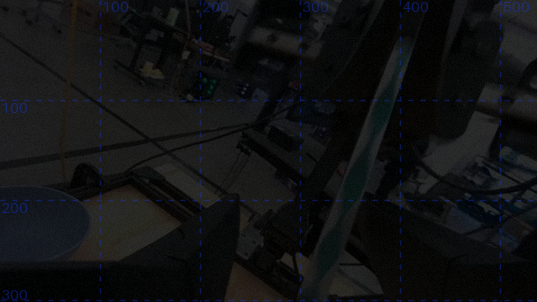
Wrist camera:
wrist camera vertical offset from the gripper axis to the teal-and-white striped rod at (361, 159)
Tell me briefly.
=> Offset is 2.3 cm up.
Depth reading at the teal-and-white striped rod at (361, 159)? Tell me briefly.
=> Approximately 8.9 cm.
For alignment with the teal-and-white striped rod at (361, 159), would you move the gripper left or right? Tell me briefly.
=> I'd say right.
